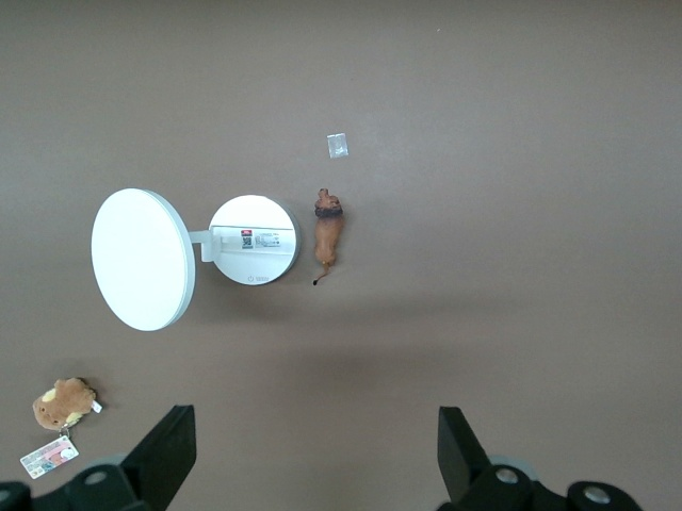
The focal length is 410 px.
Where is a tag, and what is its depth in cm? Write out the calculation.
Position in the image: (60, 451)
Endpoints: (27, 469), (73, 444)
Size in pixels = sqrt((73 - 27)^2 + (469 - 444)^2) = 52 px
Actual size: about 8.0 cm
Depth = focal length * actual size / size in pixels = 410 * 8.0 / 52 = 63.1 cm
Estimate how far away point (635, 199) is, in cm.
53.0
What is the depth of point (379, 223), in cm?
55.9
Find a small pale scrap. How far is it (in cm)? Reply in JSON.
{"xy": [337, 141], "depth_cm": 54.9}
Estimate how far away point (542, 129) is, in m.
0.529
